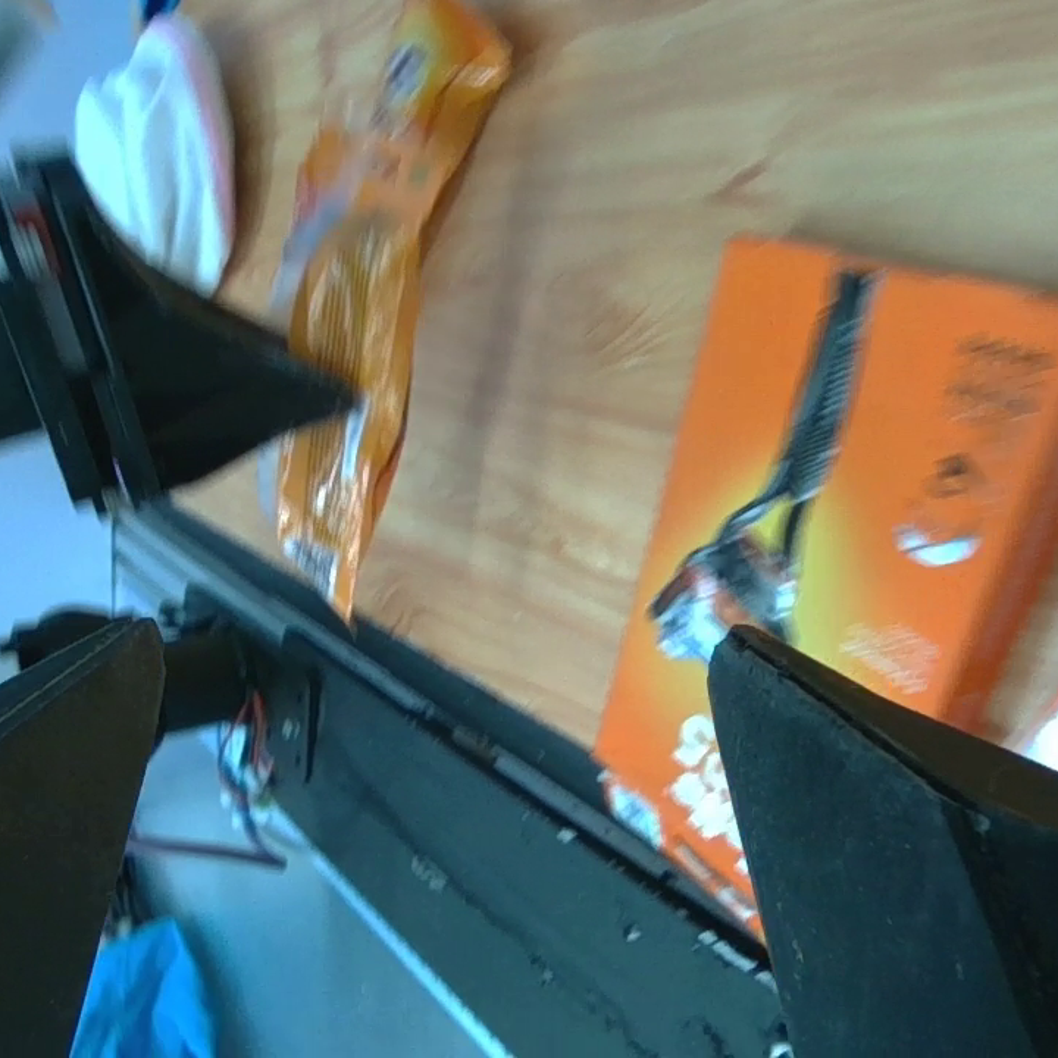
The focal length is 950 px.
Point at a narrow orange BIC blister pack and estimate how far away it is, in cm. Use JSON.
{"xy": [376, 166], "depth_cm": 39.6}
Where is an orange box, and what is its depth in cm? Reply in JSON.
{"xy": [905, 398], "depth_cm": 22.6}
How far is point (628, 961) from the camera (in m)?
0.351
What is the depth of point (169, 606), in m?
0.725
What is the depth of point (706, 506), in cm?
28.0
